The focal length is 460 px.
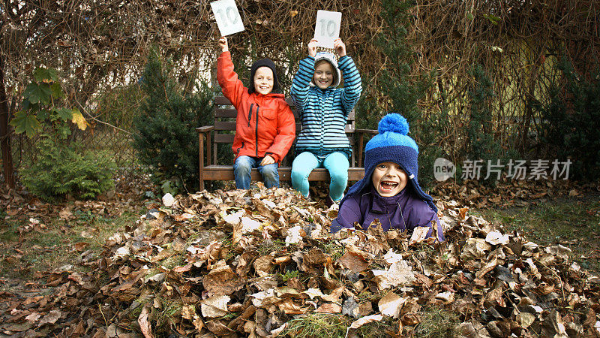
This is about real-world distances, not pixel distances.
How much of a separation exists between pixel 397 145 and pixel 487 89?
368cm

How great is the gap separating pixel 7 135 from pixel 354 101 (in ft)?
12.5

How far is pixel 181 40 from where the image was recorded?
5.37 meters

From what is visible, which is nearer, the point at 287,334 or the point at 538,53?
the point at 287,334

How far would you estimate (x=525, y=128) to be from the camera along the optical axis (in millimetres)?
6168

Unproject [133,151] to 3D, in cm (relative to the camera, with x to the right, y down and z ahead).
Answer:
(-207, -22, 570)

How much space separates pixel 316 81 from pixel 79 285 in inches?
104

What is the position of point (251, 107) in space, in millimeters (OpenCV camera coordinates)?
(-450, -575, 4262)

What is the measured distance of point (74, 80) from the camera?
5.20 meters

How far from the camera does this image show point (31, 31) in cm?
502

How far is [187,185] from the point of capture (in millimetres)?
4926

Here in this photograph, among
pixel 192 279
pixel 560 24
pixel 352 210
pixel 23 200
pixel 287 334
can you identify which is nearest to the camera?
pixel 287 334

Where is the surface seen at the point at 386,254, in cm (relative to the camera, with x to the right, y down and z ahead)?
(38, 37, 202)

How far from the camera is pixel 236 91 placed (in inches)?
171

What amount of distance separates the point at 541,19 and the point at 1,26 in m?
6.44

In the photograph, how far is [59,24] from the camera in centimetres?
508

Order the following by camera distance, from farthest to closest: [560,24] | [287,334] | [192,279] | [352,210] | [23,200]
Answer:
[560,24] → [23,200] → [352,210] → [192,279] → [287,334]

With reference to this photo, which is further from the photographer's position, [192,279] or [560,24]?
[560,24]

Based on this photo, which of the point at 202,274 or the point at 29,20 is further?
the point at 29,20

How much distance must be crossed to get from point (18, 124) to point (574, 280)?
15.9 ft

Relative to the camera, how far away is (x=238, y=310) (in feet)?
5.78

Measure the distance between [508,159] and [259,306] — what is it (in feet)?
15.9

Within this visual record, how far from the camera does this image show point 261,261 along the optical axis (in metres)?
1.94
